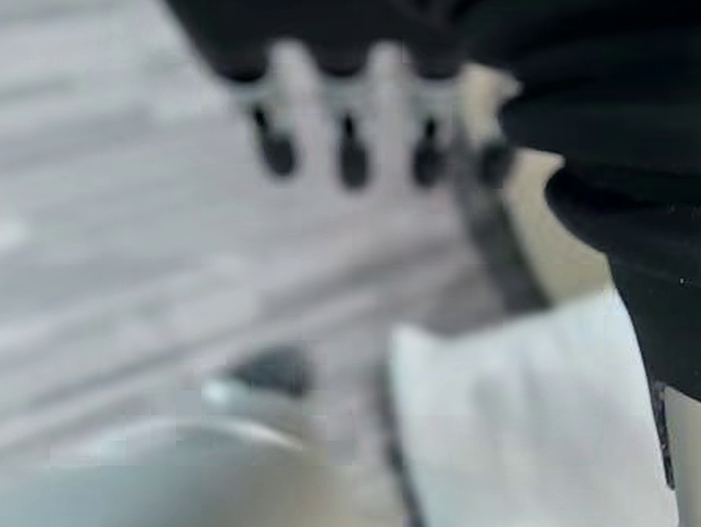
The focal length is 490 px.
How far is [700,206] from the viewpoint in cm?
6.6

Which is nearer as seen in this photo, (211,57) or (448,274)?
(211,57)

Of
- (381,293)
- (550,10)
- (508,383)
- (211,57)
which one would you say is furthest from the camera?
(381,293)

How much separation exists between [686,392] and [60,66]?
94.0cm

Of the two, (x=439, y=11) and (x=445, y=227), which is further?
(x=445, y=227)

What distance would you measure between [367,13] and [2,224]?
775 millimetres

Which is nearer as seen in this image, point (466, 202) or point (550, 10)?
point (550, 10)

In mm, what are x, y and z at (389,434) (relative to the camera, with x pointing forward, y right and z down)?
(659, 53, 231)

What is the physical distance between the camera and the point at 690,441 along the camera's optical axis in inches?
3.76

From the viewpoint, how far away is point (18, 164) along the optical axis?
0.749 meters

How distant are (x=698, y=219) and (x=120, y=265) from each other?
73.8 centimetres

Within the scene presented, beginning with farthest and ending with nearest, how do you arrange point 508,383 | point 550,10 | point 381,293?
point 381,293 → point 508,383 → point 550,10

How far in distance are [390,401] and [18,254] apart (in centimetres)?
52.5

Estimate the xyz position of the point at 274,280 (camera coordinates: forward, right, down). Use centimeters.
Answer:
(72.4, -10.7, 2.5)

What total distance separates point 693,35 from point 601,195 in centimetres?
2.7

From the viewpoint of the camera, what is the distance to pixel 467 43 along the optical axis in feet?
0.256

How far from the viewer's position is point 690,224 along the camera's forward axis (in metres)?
0.066

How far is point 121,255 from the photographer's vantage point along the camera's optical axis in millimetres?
716

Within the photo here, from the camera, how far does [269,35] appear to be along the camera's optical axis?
0.096 meters

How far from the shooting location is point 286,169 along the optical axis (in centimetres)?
15.9

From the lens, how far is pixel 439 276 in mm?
756

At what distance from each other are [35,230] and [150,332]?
8.23 inches

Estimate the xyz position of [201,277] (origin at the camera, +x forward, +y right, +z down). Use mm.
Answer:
(716, -203, 20)
